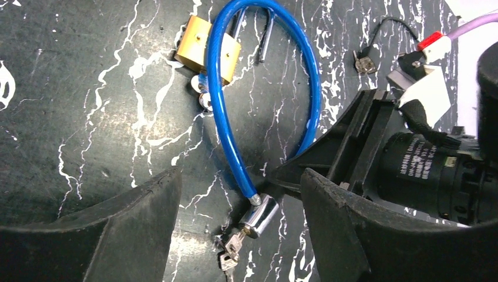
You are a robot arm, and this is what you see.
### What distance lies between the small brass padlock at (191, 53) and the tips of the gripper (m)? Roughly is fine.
approx. 0.13 meters

